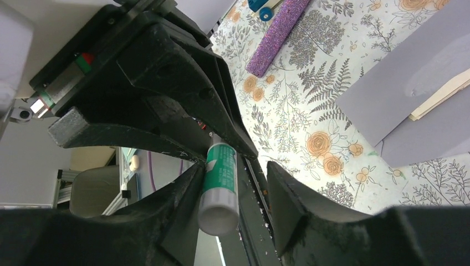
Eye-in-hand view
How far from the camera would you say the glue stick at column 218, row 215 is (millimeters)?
From the viewpoint of this photo, the glue stick at column 218, row 215 is 109 millimeters away.
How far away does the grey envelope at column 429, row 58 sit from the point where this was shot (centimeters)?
The camera sees the grey envelope at column 429, row 58 at a depth of 29.1 centimeters.
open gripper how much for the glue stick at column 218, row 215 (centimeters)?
The glue stick at column 218, row 215 is approximately 1.8 centimeters in width.
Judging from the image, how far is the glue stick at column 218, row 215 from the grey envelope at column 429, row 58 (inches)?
As the crow flies, the glue stick at column 218, row 215 to the grey envelope at column 429, row 58 is 13.1 inches.
